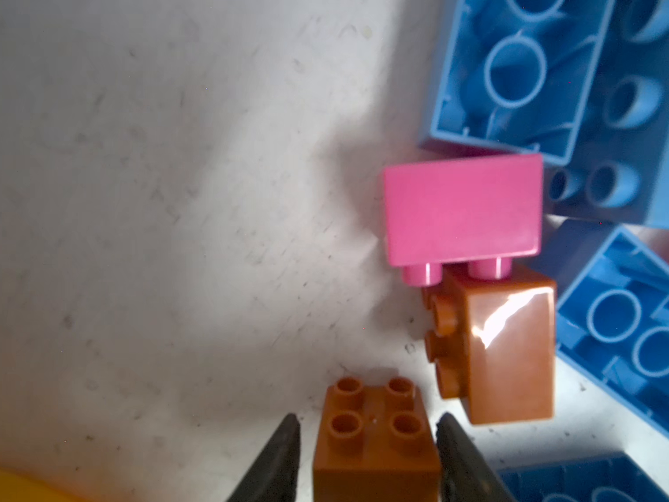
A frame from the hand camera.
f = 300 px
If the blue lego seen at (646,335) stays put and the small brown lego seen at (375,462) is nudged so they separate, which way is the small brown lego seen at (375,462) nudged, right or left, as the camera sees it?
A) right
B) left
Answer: B
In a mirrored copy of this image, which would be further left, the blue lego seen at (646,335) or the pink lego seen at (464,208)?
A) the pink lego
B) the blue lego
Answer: B
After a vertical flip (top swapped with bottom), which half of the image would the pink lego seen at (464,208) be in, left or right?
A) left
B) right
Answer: B
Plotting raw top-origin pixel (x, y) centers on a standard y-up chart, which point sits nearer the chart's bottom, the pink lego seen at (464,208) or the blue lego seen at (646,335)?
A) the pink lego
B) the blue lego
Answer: A
